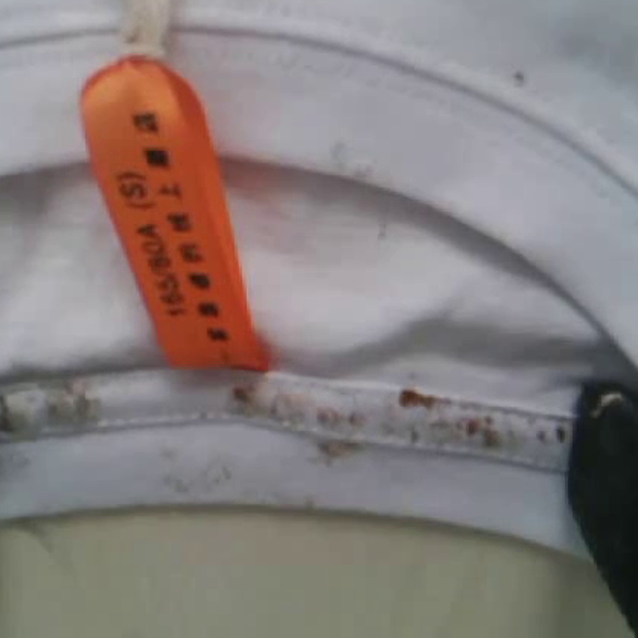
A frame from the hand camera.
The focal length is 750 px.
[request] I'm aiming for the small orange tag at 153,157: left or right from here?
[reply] Left.
